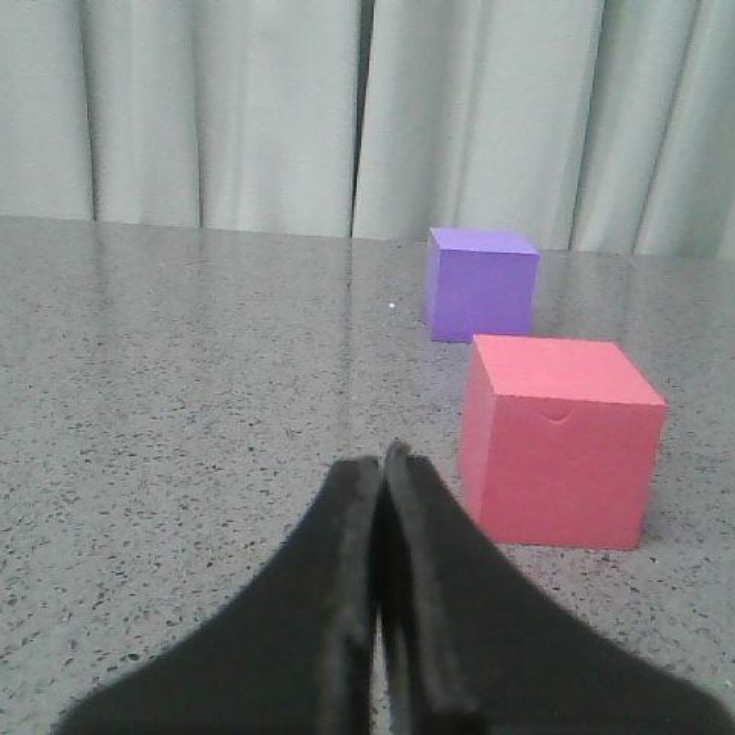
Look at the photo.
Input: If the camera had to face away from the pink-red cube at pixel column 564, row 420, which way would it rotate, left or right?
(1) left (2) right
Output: 1
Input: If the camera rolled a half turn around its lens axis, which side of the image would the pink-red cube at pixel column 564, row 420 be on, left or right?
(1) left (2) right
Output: 1
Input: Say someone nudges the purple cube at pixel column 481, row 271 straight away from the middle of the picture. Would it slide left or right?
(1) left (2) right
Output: 2
